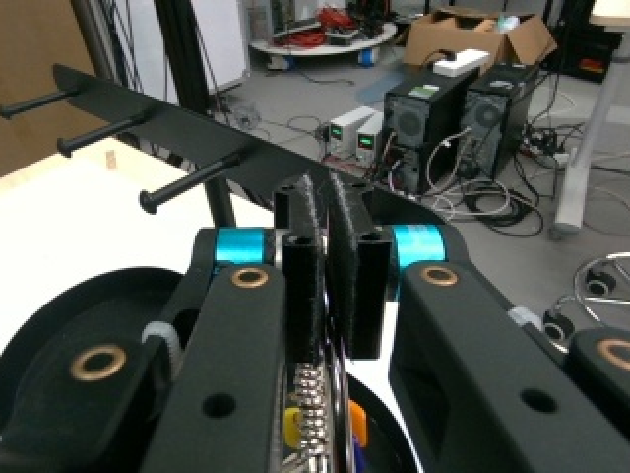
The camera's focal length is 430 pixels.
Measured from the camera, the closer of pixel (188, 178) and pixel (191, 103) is pixel (188, 178).
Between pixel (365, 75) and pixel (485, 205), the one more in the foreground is pixel (485, 205).
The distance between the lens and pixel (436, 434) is 7 cm.
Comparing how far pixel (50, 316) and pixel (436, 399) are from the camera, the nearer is pixel (436, 399).
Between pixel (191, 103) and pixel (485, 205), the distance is 105 cm.
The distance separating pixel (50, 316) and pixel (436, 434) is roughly 33 cm.
